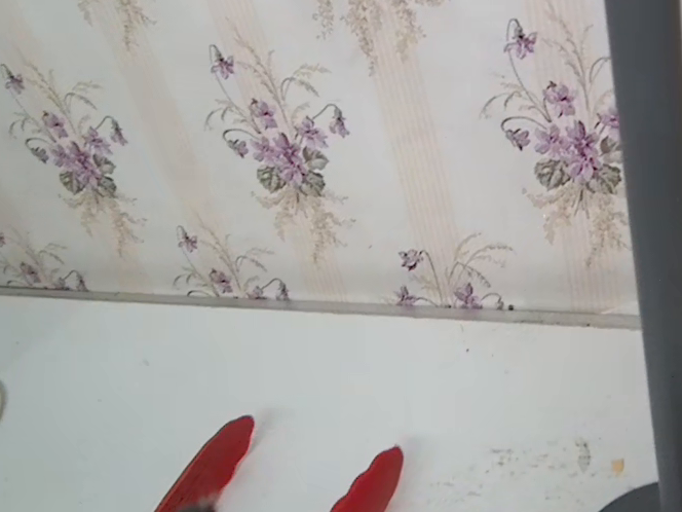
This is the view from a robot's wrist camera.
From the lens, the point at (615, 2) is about 15.4 centimetres away.
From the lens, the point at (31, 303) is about 75.6 centimetres away.
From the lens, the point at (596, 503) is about 38.7 centimetres away.
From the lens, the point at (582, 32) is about 41.5 centimetres away.
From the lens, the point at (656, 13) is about 15.0 centimetres away.
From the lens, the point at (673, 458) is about 24.7 centimetres away.
